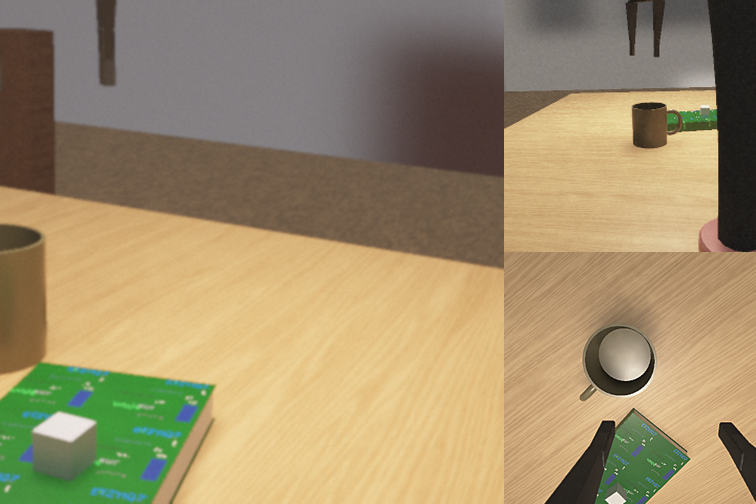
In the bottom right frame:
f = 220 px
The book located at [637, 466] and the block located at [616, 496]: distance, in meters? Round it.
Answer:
0.06
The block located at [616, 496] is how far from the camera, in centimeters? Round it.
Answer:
33
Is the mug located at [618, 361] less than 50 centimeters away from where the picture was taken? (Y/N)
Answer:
Y
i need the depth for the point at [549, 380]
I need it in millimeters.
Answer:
355
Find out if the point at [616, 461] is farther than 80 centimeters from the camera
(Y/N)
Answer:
N
